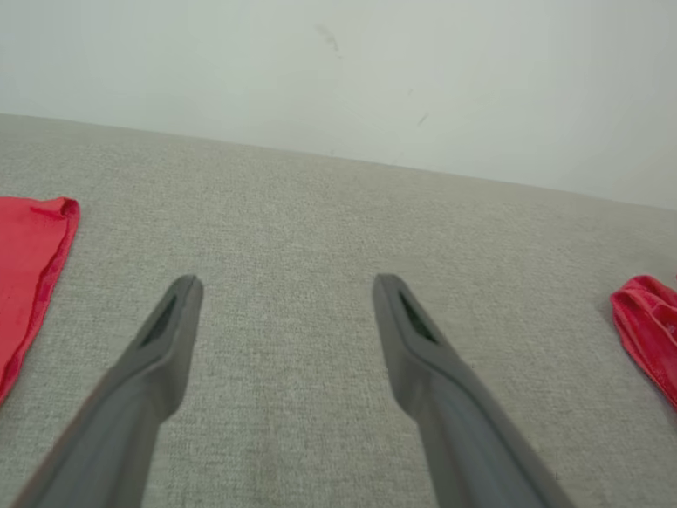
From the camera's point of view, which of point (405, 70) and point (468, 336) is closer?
point (468, 336)

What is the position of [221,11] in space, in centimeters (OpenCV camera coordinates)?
(-14.3, -29.8, 50.7)

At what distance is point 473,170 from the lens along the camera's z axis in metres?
0.70

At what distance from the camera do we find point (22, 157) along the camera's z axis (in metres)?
0.28

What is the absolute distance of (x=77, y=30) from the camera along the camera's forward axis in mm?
482

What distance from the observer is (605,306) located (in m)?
0.30

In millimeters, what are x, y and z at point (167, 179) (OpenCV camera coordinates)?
(-124, -55, 299)

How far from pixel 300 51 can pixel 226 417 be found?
0.51 metres

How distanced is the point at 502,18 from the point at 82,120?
0.57 metres

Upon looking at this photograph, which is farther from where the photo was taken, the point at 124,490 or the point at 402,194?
the point at 402,194

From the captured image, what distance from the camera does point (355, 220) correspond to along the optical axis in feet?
1.01

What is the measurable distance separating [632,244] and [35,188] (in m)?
0.47

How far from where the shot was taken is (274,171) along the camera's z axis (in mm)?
353

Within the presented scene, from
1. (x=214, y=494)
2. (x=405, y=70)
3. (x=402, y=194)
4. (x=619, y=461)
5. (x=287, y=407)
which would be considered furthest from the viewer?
(x=405, y=70)

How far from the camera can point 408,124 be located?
0.64 meters

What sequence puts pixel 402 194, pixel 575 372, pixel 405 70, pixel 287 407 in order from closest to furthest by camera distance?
pixel 287 407
pixel 575 372
pixel 402 194
pixel 405 70

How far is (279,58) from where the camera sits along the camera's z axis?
55.1 centimetres

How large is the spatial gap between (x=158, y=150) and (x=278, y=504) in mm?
290

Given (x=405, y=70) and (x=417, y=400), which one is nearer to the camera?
(x=417, y=400)

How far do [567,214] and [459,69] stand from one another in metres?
0.28

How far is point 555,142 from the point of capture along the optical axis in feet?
2.31

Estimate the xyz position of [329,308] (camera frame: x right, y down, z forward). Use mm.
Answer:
(-5, 29, 228)

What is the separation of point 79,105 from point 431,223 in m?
0.49
